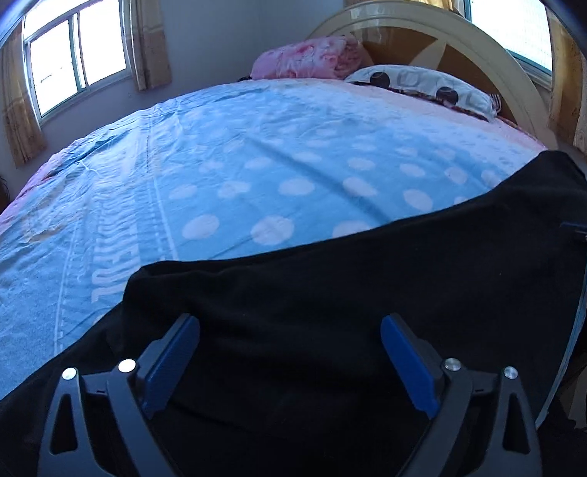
**distance camera pixel (317,86)
(in millimeters) Number only.**
690

**Say which is more distant from the camera: pixel (105,164) or pixel (219,421).**
pixel (105,164)

**depth from camera for pixel (201,114)
(in millimeters) Number only.**
474

**Assess if pixel (377,423) is at a larger distance from the camera than pixel (261,267). Yes or no?**
no

**Where along the depth axis is pixel (327,287), counting from the camera, in millimeters? Number only.**
122

**How far is pixel (261,267) to pixel (317,86), in millimeters? Number only.**
784

**Give an estimate of the distance between pixel (219,421) and pixel (105,164). (in millimeters) Number only.**
472

